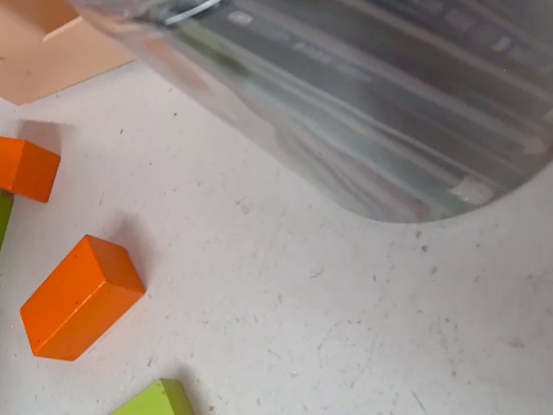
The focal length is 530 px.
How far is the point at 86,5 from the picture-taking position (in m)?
0.102

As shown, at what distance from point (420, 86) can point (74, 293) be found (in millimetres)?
165

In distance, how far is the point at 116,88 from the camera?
30.8cm

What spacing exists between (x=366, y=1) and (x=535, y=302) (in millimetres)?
113

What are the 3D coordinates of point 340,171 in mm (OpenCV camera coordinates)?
(15, -9, 174)

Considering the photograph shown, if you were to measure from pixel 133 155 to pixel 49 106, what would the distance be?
93mm

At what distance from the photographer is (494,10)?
0.150 metres

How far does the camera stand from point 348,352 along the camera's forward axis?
21.2 centimetres

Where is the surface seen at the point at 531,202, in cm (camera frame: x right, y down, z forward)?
(6.9, 0.1, 20.4)

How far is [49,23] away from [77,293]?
13.7cm

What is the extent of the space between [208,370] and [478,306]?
0.321 feet

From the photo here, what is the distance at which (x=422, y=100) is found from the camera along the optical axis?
5.98 inches

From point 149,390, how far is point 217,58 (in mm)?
154

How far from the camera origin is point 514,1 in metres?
0.154

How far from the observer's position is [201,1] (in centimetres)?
10.0

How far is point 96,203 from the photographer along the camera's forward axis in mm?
292

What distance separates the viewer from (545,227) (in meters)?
0.200

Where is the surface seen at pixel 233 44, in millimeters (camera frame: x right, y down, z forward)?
(-10, -30, 114)

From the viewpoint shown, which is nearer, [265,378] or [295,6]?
[295,6]
